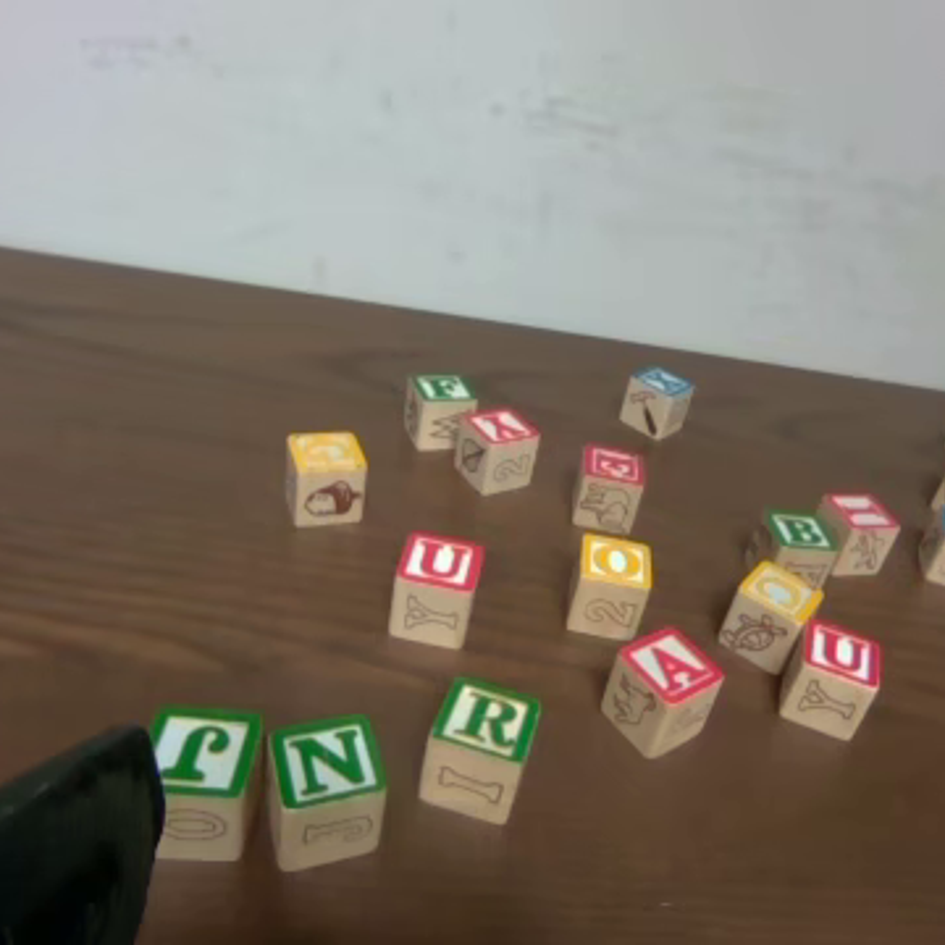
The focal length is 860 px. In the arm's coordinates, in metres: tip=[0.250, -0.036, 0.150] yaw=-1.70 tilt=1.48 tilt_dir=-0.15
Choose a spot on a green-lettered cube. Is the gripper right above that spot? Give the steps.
Green-lettered cube: pixel (486, 720)
Where the gripper would land: below the picture
Offset right in the picture ~ 0.004 m
Offset up in the picture ~ 0.126 m
Picture right, in the arm's axes = (cos(yaw), sin(yaw)) = (cos(-1.70), sin(-1.70)) = (-0.129, -0.992)
Picture up, in the arm's axes = (-sin(yaw), cos(yaw)) = (0.992, -0.129)
Move = offset right * picture right + offset up * picture up = 0.004 * (-0.129, -0.992) + 0.126 * (0.992, -0.129) = (0.124, -0.020) m
Goal = tip + move = (0.250, -0.036) + (0.124, -0.020) = (0.374, -0.056) m
Length of the move = sqrt(0.124**2 + (-0.020)**2) = 0.126 m
Lined up (within 0.02 m)? 0.126 >= 0.02, so no
